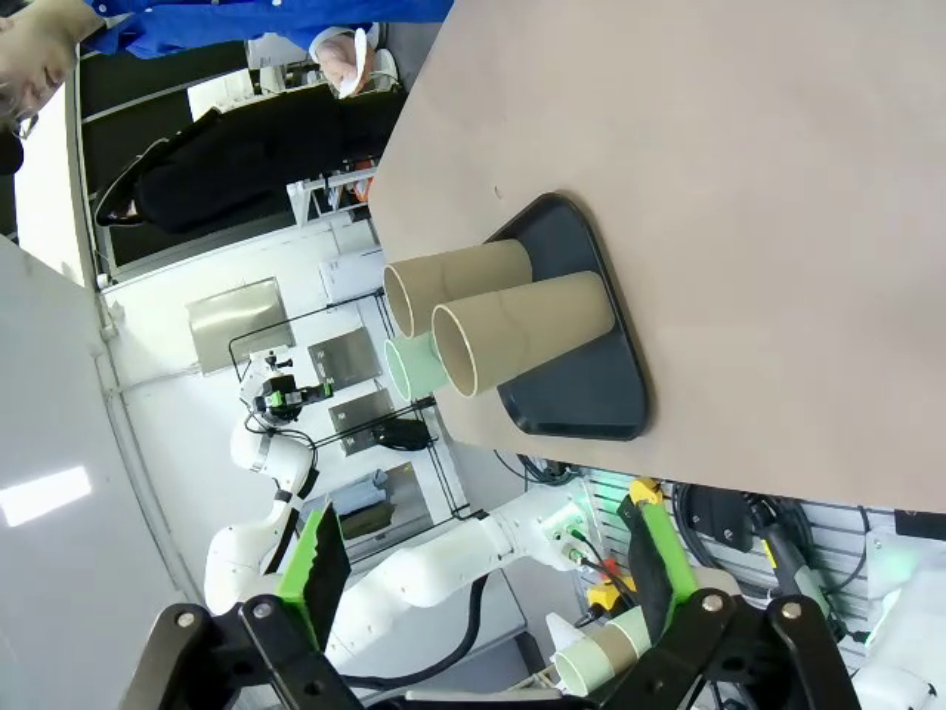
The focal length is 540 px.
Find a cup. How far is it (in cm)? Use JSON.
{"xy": [494, 336], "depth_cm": 43.6}
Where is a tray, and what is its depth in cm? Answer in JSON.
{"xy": [589, 392], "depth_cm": 58.4}
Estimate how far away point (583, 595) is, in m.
1.157
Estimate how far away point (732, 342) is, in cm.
37.7
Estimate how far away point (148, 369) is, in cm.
376.4
